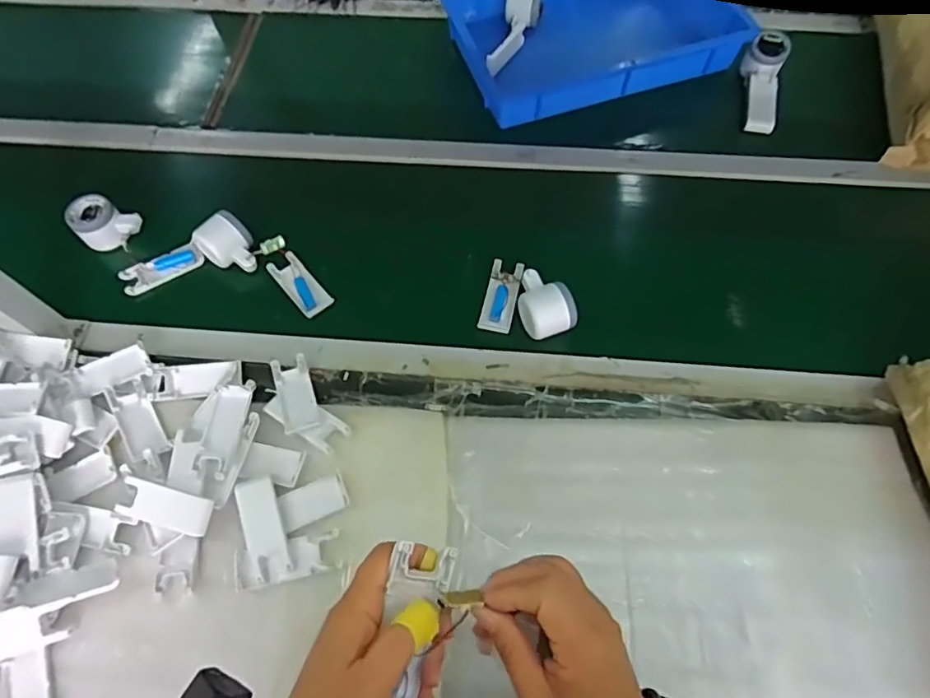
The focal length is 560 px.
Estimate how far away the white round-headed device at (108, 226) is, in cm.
74.4
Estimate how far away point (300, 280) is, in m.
0.720
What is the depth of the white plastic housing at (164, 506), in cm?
57.2
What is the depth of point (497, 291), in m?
0.704
